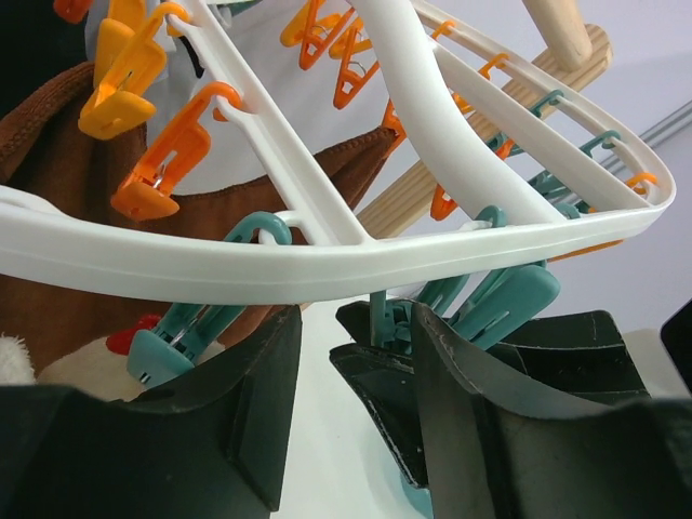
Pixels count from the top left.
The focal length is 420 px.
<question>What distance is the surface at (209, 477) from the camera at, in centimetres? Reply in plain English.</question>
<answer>The surface at (209, 477) is at a depth of 6.4 cm.</answer>
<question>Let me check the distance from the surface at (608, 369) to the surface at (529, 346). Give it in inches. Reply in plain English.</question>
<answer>The estimated distance from the surface at (529, 346) to the surface at (608, 369) is 1.3 in.</answer>
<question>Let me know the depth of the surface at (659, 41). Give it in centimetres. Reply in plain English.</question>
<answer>From the lens, the surface at (659, 41) is about 63.8 cm away.</answer>
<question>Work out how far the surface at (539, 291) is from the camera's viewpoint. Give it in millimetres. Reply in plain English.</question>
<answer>The surface at (539, 291) has a depth from the camera of 155 mm.</answer>
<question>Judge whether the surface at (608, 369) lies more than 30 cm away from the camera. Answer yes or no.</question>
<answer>No</answer>
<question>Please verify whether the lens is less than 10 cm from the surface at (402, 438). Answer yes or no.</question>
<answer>No</answer>
